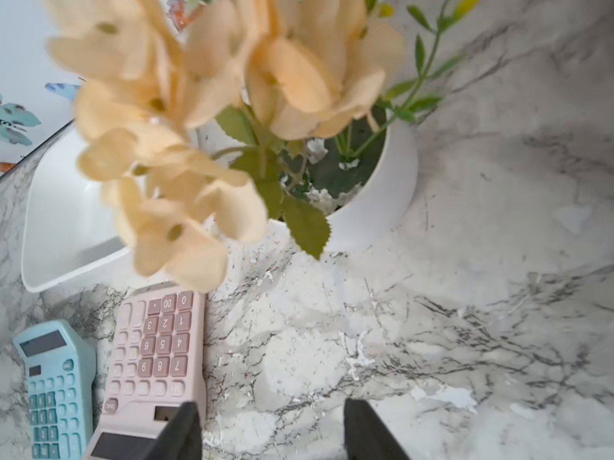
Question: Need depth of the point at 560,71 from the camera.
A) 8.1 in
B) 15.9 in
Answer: A

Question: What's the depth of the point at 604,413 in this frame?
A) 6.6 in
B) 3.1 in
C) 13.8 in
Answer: A

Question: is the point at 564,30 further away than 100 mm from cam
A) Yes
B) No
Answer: A

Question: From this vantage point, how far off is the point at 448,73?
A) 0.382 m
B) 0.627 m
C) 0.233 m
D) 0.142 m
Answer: C

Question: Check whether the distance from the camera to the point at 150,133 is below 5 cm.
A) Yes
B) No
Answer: B

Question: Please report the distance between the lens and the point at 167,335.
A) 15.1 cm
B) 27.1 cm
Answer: B

